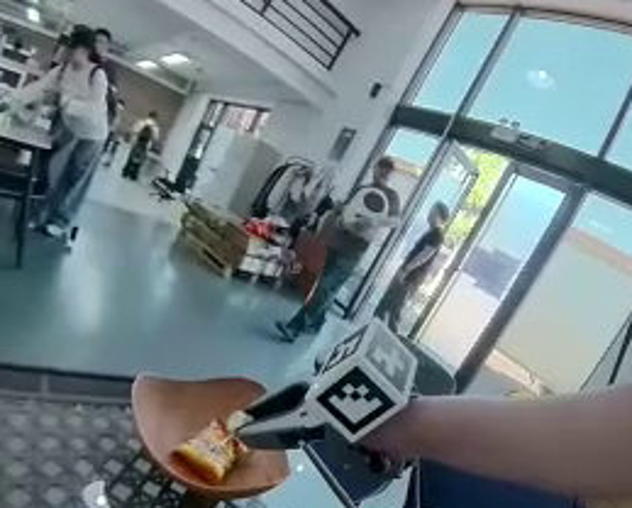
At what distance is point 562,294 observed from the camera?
9.647 feet

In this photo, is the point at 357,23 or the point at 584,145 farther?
the point at 357,23

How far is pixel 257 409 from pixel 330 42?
523.5cm

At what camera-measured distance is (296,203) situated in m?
4.406

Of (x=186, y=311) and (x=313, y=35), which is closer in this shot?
(x=186, y=311)

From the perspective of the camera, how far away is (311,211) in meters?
4.272

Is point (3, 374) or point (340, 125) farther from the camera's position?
point (340, 125)

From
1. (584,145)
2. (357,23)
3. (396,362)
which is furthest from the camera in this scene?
(357,23)

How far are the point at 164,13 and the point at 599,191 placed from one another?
4.573 m

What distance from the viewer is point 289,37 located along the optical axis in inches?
170.65

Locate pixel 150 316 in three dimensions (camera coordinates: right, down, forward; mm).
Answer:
(-1088, 375, 2299)

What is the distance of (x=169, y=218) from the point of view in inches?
184.98

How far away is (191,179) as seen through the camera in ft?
16.922

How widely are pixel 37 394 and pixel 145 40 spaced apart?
515.9cm

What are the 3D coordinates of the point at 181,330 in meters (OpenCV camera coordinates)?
(-0.885, 0.480, 2.325)

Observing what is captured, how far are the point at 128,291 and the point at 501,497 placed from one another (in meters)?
2.526

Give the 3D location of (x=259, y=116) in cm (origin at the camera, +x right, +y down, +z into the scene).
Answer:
(-78.5, -196.3, 528.6)

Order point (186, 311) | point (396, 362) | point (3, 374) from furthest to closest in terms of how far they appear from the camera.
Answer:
1. point (186, 311)
2. point (3, 374)
3. point (396, 362)

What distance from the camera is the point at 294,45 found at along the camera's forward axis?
4.386 metres

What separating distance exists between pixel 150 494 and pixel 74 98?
2742 millimetres

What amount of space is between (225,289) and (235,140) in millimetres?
2355

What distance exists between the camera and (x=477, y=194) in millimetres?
3732

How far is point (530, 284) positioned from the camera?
10.325 ft
